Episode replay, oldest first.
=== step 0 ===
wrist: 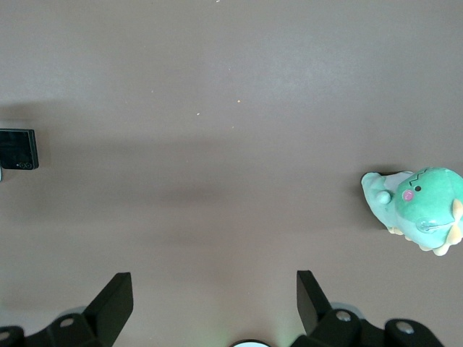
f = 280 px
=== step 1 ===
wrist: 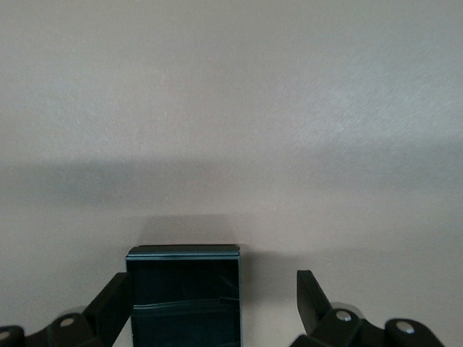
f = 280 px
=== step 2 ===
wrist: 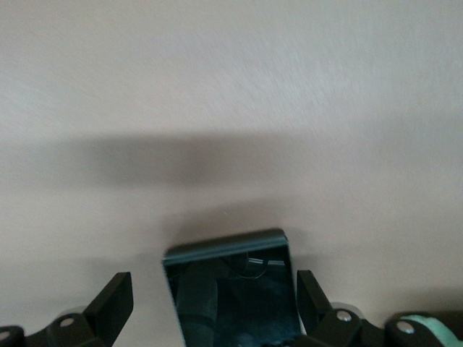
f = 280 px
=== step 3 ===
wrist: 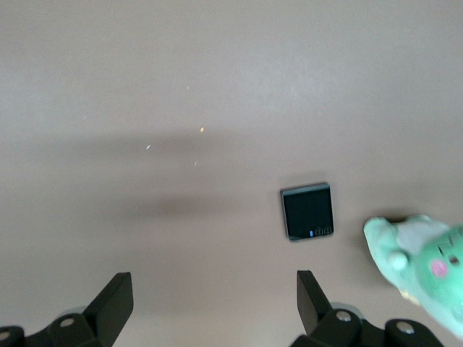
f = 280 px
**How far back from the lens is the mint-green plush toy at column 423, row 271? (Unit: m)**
0.314 metres

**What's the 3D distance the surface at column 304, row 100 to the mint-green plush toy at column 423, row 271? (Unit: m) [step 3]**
0.257 metres

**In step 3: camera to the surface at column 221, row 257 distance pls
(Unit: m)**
0.449 metres

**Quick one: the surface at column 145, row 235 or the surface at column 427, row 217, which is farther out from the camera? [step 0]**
the surface at column 145, row 235

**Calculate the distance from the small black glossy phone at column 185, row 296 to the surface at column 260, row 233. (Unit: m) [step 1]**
0.062 metres

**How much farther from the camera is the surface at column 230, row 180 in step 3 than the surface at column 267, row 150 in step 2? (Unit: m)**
0.264 metres

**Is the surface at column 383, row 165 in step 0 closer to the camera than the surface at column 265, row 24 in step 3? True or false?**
false

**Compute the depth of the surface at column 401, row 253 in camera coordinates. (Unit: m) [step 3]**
0.349 metres

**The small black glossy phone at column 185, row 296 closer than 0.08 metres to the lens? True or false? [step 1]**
false

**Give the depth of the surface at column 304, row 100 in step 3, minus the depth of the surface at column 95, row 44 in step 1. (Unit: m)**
0.216 metres

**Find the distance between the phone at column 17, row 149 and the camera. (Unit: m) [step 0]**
0.567 metres

